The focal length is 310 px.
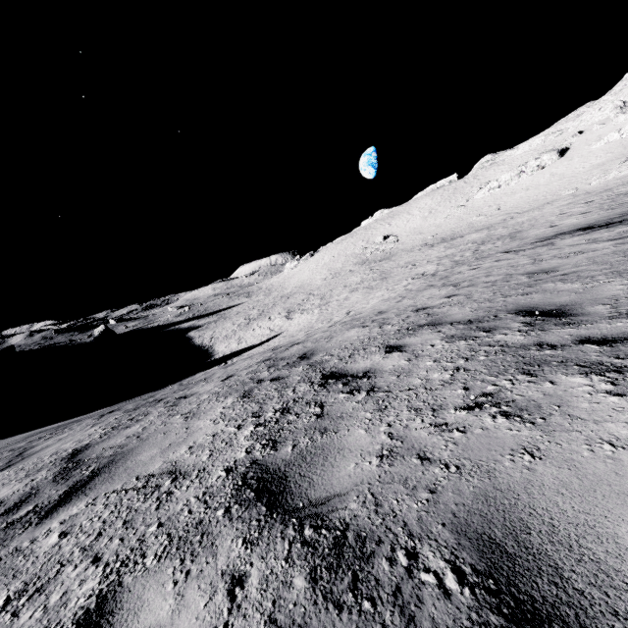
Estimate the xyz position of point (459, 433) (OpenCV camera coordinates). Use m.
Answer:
(0.99, 0.81, 2.12)

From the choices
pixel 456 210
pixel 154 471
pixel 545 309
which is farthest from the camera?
pixel 456 210

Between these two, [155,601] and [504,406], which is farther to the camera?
[504,406]

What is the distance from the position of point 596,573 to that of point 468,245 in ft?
109

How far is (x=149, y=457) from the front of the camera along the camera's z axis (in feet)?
11.5

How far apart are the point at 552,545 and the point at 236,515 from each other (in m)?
1.65

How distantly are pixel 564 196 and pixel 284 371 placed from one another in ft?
141

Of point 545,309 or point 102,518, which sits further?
point 545,309

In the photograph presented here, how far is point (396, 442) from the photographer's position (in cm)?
225

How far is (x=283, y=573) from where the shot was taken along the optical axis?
4.86 feet

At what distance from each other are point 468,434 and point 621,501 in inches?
31.7

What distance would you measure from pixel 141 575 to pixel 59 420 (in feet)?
86.3

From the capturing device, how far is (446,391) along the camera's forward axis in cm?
275

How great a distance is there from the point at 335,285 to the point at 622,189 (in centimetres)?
3102

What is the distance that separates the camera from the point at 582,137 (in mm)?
46375

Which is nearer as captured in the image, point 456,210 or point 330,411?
point 330,411

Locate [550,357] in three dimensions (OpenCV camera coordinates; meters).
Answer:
(2.09, 0.39, 2.77)

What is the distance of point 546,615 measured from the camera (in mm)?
1042

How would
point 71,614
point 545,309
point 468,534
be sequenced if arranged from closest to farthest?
1. point 468,534
2. point 71,614
3. point 545,309

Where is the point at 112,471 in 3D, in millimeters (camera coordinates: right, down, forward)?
(-2231, 1743, 3475)

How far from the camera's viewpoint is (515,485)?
5.18 feet

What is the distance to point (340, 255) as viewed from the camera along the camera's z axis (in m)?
69.8

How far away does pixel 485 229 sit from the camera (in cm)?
3884
